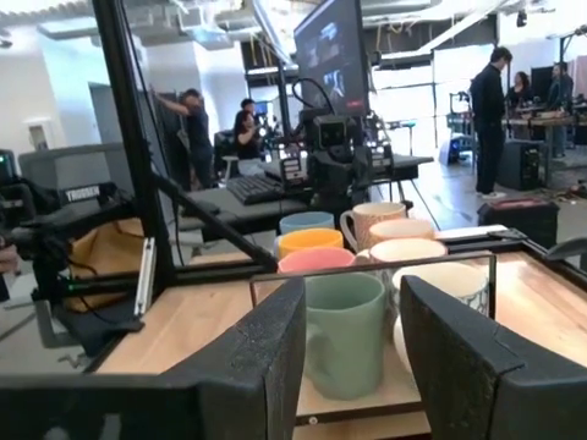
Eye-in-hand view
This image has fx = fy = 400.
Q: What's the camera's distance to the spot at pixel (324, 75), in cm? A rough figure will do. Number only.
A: 127
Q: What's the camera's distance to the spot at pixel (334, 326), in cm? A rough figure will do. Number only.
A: 34
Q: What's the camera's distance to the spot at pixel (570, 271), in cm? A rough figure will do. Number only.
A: 60
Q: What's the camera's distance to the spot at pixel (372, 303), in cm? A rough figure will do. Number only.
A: 35
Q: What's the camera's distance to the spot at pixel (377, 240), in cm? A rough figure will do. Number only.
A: 49
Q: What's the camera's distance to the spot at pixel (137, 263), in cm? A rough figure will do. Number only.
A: 137
